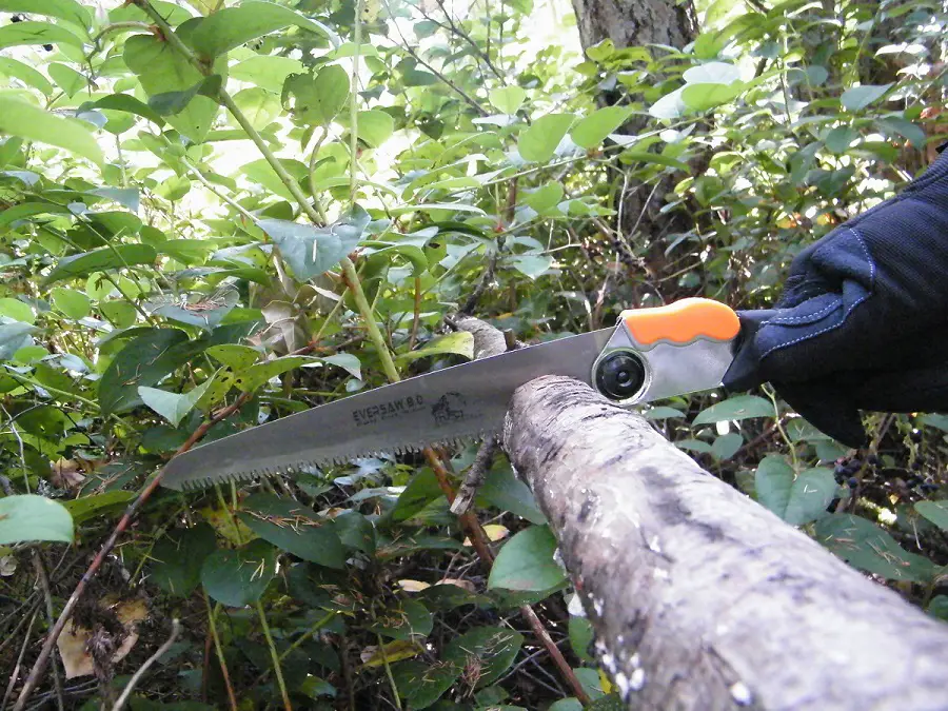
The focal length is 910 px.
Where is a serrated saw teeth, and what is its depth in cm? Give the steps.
Position in the image: (329, 460)
Endpoints: (180, 486), (496, 432)
Span in pixels = sqrt((496 - 180)**2 + (486 - 432)**2) = 321 px
True span ~ 16.0 cm
Distance = focal length * true span / span in pixels = 910 * 16.0 / 321 = 45.4 cm
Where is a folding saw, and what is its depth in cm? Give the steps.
Position in the image: (478, 395)
Endpoints: (166, 475), (739, 328)
Span in pixels = sqrt((739 - 166)**2 + (475 - 328)**2) = 592 px
True span ~ 29.0 cm
Distance = focal length * true span / span in pixels = 910 * 29.0 / 592 = 44.6 cm
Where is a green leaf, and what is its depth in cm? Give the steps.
Position in the image: (871, 549)
Endpoints: (816, 522), (930, 577)
Span in pixels = sqrt((930 - 816)**2 + (577 - 522)**2) = 127 px
True span ~ 6.4 cm
Distance = focal length * true span / span in pixels = 910 * 6.4 / 127 = 45.9 cm
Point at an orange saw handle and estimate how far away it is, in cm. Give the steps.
Position in the image: (682, 322)
Endpoints: (626, 324), (739, 320)
Span in pixels = sqrt((739 - 626)**2 + (324 - 320)**2) = 113 px
True span ~ 5.6 cm
Distance = focal length * true span / span in pixels = 910 * 5.6 / 113 = 45.1 cm
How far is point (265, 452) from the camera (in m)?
0.447
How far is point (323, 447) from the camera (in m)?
0.457
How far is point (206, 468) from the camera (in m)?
0.425
